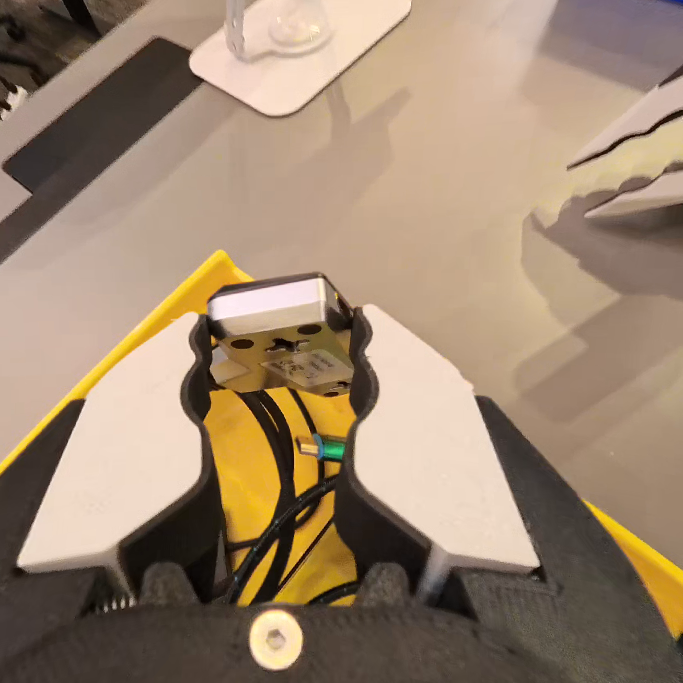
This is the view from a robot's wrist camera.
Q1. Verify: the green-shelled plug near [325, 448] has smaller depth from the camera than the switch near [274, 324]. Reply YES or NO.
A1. NO

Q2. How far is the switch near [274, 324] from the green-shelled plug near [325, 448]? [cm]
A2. 10.4 cm

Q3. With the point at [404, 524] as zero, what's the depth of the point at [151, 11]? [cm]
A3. 45.3 cm

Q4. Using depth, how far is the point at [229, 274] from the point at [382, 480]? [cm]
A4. 20.4 cm

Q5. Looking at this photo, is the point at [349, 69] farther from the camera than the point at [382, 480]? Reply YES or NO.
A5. YES

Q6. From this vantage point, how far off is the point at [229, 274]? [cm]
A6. 25.0 cm

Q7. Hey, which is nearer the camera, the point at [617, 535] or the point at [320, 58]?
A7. The point at [617, 535]

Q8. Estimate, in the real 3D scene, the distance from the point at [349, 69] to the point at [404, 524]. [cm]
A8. 50.6 cm

